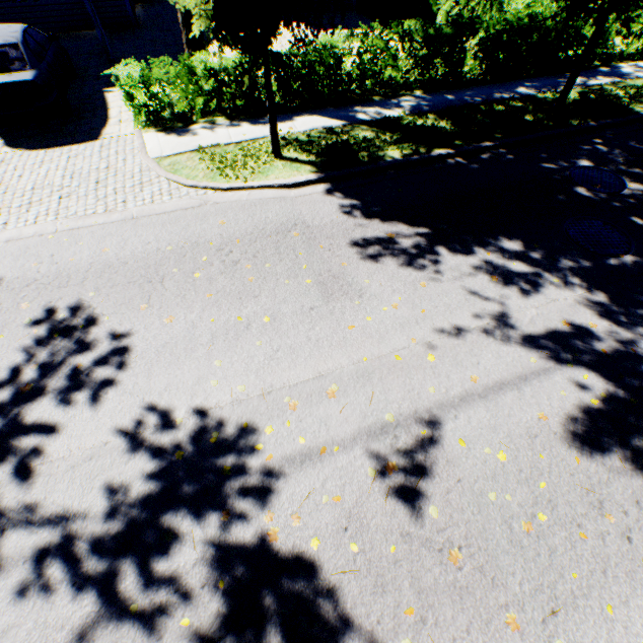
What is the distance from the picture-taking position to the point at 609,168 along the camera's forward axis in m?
7.44

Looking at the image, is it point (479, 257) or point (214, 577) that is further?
point (479, 257)

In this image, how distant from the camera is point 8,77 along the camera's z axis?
24.1 ft

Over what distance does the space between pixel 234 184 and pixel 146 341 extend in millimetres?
3906

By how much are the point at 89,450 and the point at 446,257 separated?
5.91m

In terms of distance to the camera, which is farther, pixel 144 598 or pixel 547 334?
pixel 547 334

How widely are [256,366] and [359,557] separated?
2.47 m

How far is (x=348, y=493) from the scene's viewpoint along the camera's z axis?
355 centimetres

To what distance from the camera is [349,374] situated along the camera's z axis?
4379mm

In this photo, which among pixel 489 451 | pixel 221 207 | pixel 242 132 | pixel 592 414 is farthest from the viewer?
pixel 242 132

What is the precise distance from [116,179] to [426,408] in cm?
769

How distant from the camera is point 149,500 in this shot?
3.50 meters

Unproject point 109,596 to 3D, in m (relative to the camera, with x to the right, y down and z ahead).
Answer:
(-1.99, 2.58, 3.04)

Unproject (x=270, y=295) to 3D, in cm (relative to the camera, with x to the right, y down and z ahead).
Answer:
(-82, -41, 518)

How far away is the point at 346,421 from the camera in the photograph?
13.2 ft

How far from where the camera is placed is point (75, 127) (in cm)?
851

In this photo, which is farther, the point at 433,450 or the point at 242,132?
the point at 242,132

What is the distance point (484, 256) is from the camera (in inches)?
226

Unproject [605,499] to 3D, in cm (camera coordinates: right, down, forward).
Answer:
(308, 193, 351)

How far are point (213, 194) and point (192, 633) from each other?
676 cm

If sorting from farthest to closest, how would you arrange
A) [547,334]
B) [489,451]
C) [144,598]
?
[547,334], [489,451], [144,598]

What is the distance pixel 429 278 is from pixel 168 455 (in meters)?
4.55

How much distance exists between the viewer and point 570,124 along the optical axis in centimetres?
850
